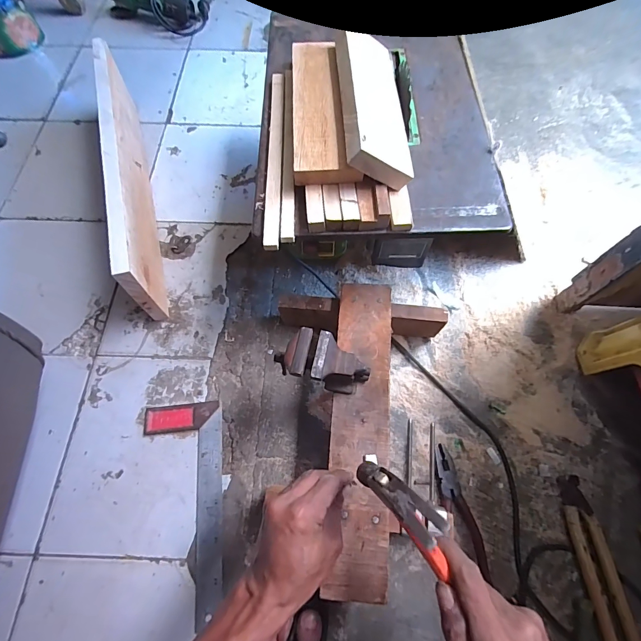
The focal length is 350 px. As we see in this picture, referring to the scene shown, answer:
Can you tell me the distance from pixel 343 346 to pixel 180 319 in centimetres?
32.4

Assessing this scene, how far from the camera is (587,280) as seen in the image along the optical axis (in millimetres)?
577

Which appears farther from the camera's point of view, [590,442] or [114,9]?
[114,9]

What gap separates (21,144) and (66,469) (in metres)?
0.772

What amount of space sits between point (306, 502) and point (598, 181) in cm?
90.7

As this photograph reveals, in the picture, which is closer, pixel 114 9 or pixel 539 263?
pixel 539 263

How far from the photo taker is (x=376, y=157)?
1.324 ft

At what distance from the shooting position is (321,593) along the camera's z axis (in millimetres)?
405

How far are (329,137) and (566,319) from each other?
53.0 cm

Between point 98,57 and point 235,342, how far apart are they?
2.121ft

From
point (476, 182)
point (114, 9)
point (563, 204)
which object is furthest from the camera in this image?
point (114, 9)

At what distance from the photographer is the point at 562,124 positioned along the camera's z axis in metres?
0.837

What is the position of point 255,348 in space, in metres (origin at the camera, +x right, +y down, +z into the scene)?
(-0.119, 0.051, 0.639)

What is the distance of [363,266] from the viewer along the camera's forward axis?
69.7 centimetres

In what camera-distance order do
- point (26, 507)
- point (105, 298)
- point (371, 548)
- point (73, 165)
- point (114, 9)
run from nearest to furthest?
point (371, 548) → point (26, 507) → point (105, 298) → point (73, 165) → point (114, 9)

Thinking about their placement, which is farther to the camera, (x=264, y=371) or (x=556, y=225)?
(x=556, y=225)

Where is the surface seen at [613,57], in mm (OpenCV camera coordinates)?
(779, -699, 931)

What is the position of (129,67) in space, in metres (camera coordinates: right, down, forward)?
(-0.498, -0.661, 0.916)

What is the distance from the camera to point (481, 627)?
0.258m

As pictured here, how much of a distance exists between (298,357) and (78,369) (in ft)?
1.425

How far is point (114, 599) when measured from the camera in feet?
1.565

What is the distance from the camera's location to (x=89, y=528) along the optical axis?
517 millimetres

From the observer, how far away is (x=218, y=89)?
904 millimetres
